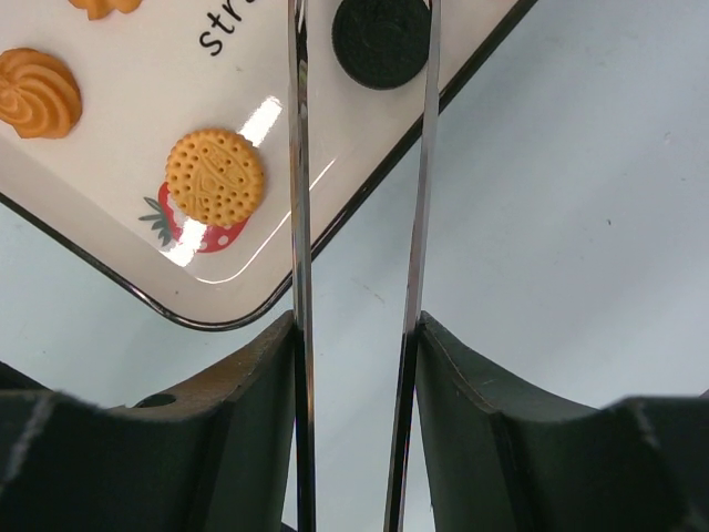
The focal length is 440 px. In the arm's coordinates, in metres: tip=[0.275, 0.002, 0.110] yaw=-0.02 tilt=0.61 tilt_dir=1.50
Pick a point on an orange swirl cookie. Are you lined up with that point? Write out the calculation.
Orange swirl cookie: pixel (38, 91)
Going straight down, the gripper lands at: (351, 251)
Error right in the picture ≈ -0.147 m
Error up in the picture ≈ 0.082 m
Picture right, in the arm's axes = (cos(yaw), sin(yaw)) = (cos(-0.02), sin(-0.02)) = (1.000, -0.020)
Picture up, in the arm's axes = (-sin(yaw), cos(yaw)) = (0.020, 1.000)
Move = error right × picture right + error up × picture up = -0.147 × (1.000, -0.020) + 0.082 × (0.020, 1.000) = (-0.145, 0.085) m
Target = tip + move = (0.275, 0.002) + (-0.145, 0.085) = (0.130, 0.087) m
Length of the move = √((-0.145)² + 0.085²) = 0.168 m
Lined up (within 0.02 m)? 0.168 ≥ 0.02, so no
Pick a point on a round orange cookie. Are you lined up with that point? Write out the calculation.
Round orange cookie: pixel (215, 177)
Going straight down, the gripper lands at: (351, 251)
Error right in the picture ≈ -0.068 m
Error up in the picture ≈ 0.042 m
Picture right, in the arm's axes = (cos(yaw), sin(yaw)) = (cos(-0.02), sin(-0.02)) = (1.000, -0.020)
Picture up, in the arm's axes = (-sin(yaw), cos(yaw)) = (0.020, 1.000)
Move = error right × picture right + error up × picture up = -0.068 × (1.000, -0.020) + 0.042 × (0.020, 1.000) = (-0.067, 0.043) m
Target = tip + move = (0.275, 0.002) + (-0.067, 0.043) = (0.208, 0.045) m
Length of the move = √((-0.067)² + 0.043²) = 0.080 m
Lined up (within 0.02 m)? 0.080 ≥ 0.02, so no
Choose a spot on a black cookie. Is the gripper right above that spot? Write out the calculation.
Black cookie: pixel (381, 40)
Going straight down, the gripper lands at: (351, 251)
Error right in the picture ≈ 0.015 m
Error up in the picture ≈ 0.104 m
Picture right, in the arm's axes = (cos(yaw), sin(yaw)) = (cos(-0.02), sin(-0.02)) = (1.000, -0.020)
Picture up, in the arm's axes = (-sin(yaw), cos(yaw)) = (0.020, 1.000)
Move = error right × picture right + error up × picture up = 0.015 × (1.000, -0.020) + 0.104 × (0.020, 1.000) = (0.017, 0.104) m
Target = tip + move = (0.275, 0.002) + (0.017, 0.104) = (0.292, 0.106) m
Length of the move = √(0.017² + 0.104²) = 0.105 m
Lined up (within 0.02 m)? 0.105 ≥ 0.02, so no
